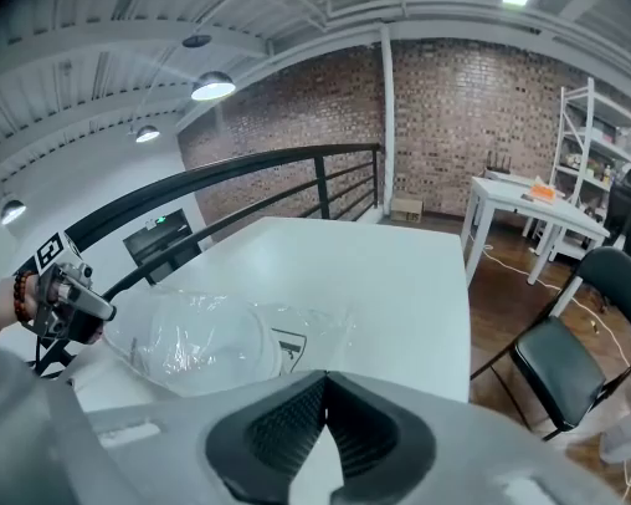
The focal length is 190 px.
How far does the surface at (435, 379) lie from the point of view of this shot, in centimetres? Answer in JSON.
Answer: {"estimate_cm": 13}
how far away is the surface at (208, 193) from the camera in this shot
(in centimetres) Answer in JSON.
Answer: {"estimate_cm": 438}
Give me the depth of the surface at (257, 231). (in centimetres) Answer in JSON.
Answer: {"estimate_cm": 53}
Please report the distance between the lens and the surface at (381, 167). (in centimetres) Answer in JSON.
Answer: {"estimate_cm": 237}
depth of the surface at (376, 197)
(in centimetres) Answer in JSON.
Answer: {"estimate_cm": 245}
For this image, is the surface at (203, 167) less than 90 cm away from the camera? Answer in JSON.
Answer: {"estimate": true}
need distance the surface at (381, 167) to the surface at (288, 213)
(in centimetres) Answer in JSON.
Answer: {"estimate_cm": 185}
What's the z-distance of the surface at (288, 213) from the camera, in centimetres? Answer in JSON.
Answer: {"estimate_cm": 352}
